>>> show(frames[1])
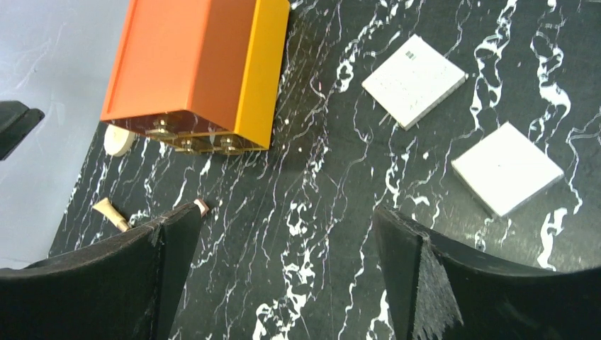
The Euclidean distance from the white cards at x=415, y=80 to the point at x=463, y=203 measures 138 millimetres.
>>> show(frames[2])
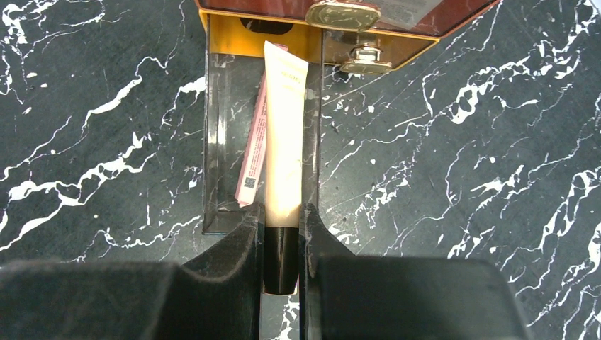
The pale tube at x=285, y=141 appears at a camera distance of 148 millimetres.
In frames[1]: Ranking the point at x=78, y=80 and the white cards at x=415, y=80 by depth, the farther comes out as the point at x=78, y=80.
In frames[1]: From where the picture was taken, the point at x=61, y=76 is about 636 millimetres away.
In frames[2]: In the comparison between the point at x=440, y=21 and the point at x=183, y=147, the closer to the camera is the point at x=440, y=21.
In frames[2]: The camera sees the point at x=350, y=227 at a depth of 284 millimetres.
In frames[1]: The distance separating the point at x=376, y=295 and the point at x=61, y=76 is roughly 738 millimetres.
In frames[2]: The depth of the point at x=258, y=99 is 256 millimetres.
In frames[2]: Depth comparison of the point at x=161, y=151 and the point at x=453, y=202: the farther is the point at x=453, y=202.
